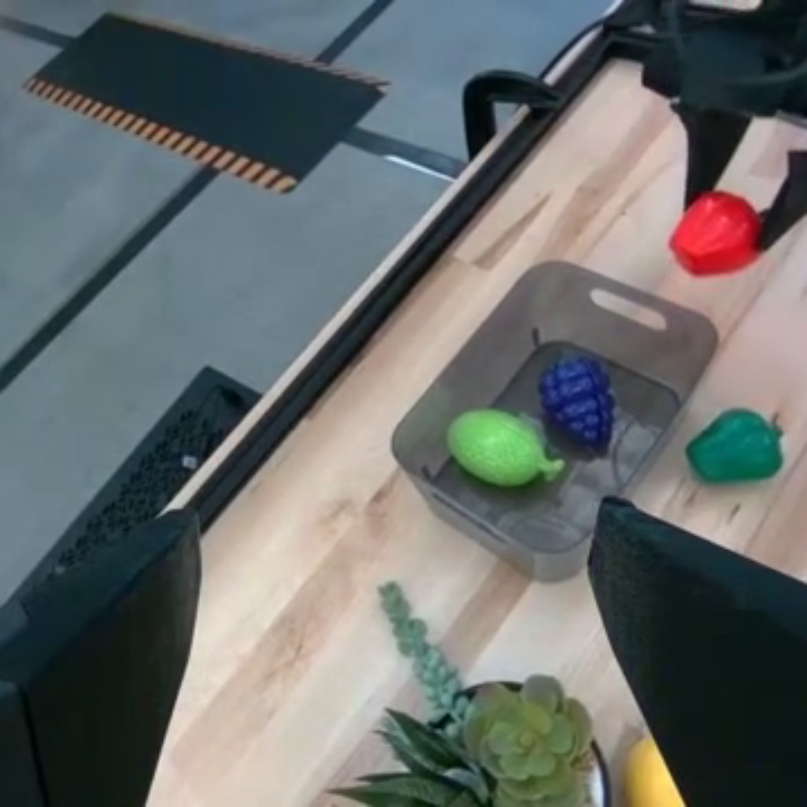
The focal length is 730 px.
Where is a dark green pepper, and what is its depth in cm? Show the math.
Location: (731, 451)
Endpoints: (734, 409), (734, 480)
Size in pixels = 480 - 409 = 71 px
Real size ≈ 4.6 cm
Distance = focal length · real size / size in pixels = 730 · 4.6 / 71 = 47.3 cm
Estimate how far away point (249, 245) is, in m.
2.016
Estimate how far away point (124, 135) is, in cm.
248.6
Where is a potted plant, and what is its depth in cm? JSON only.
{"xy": [503, 752], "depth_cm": 37.0}
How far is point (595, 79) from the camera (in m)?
0.727
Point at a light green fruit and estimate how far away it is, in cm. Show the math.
Location: (492, 440)
Endpoints: (450, 424), (555, 476)
Size in pixels = √((555 - 450)² + (476 - 424)²) = 117 px
Real size ≈ 8.0 cm
Distance = focal length · real size / size in pixels = 730 · 8.0 / 117 = 49.9 cm
